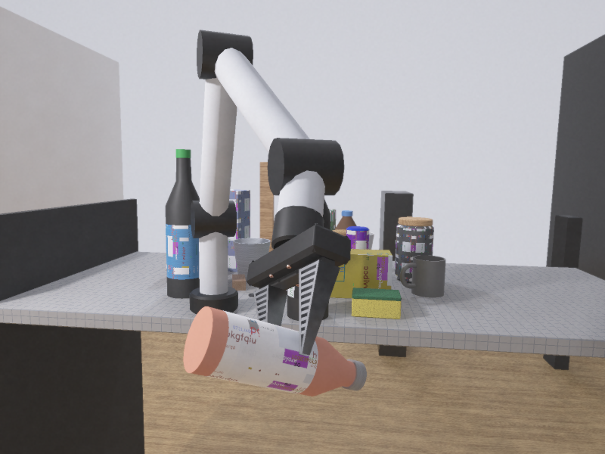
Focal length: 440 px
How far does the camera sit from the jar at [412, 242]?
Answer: Approximately 103.1 centimetres.
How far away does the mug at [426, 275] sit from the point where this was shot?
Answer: Approximately 92.7 centimetres.
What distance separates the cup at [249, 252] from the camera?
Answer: Approximately 102.2 centimetres.
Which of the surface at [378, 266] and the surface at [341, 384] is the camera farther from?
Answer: The surface at [378, 266].
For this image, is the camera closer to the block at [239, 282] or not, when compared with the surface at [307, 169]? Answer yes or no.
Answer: No.
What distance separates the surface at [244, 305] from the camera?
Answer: Approximately 85.6 centimetres.
